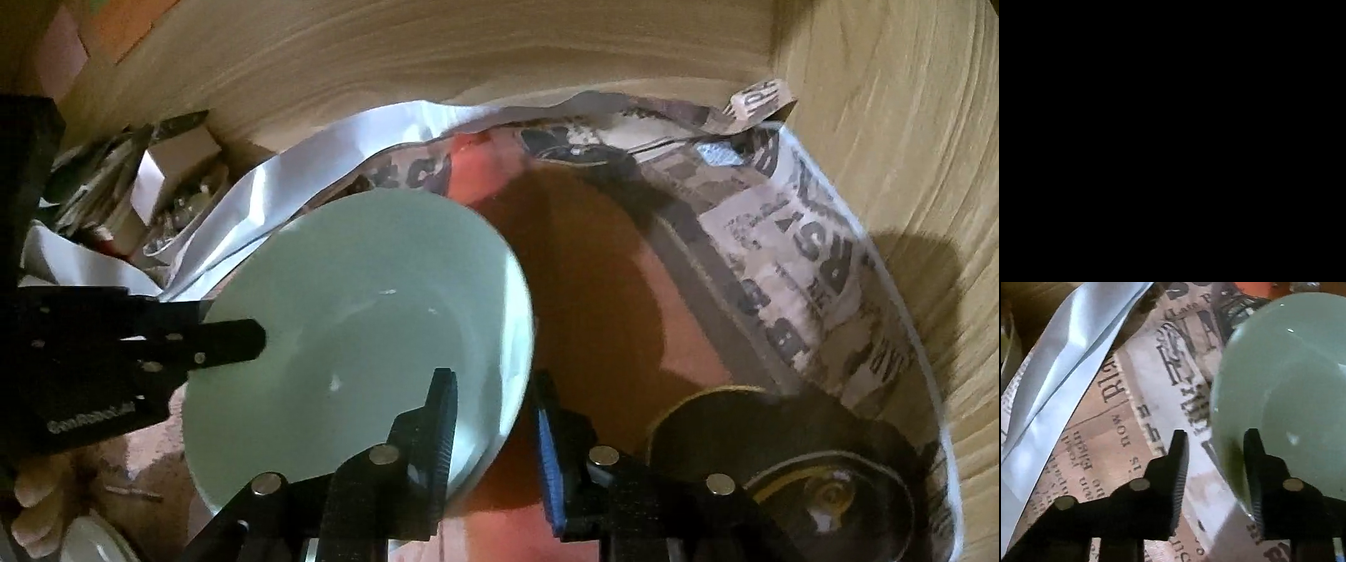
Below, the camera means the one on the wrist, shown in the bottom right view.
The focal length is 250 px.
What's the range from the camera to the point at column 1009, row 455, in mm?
162 millimeters
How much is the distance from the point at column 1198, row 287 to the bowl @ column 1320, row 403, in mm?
136 millimeters
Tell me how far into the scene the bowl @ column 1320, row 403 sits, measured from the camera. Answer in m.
0.140 meters
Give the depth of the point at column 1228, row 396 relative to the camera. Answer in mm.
121 millimeters
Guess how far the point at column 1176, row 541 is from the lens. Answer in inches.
5.5 inches
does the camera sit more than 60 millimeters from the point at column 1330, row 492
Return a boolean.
true
